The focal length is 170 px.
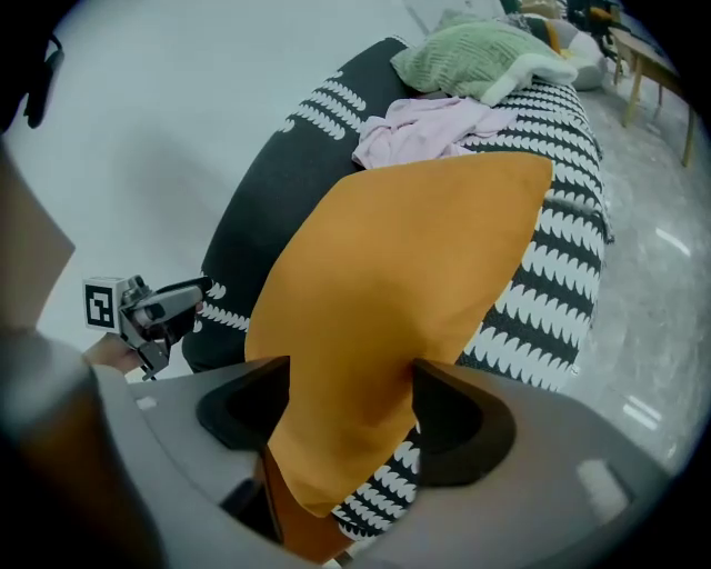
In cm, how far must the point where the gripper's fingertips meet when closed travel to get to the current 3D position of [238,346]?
51.2

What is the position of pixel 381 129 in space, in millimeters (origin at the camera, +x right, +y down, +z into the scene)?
(87, -443, 386)

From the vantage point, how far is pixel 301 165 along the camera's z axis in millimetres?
409

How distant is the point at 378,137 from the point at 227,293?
61.3 cm

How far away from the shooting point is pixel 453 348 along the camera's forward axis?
0.290 feet

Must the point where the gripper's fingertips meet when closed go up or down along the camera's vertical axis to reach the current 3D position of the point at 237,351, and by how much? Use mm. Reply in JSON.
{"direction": "down", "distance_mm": 171}

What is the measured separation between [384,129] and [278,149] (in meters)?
0.31

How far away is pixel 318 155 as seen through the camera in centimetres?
42.0

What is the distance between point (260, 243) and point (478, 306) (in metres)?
0.47

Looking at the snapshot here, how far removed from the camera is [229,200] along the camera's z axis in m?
0.39

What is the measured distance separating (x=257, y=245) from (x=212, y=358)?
15.33 inches

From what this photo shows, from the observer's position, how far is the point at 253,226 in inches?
15.66

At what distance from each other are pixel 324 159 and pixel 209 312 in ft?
1.82

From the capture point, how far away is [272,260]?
43.3 cm

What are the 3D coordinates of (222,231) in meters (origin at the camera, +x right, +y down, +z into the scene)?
(-0.337, -0.130, 0.367)

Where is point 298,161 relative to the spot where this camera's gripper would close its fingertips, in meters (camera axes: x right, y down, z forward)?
(-0.144, -0.392, 0.297)

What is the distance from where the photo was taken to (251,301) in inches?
17.14

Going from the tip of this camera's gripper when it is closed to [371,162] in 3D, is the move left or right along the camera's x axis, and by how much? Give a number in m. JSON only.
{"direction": "right", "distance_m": 0.063}

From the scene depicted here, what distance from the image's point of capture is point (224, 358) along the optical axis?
0.43m

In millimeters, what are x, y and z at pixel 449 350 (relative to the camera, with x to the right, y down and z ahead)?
(59, 42, 89)

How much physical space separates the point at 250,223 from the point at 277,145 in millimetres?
240

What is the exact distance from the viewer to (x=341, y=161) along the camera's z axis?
45.1 centimetres
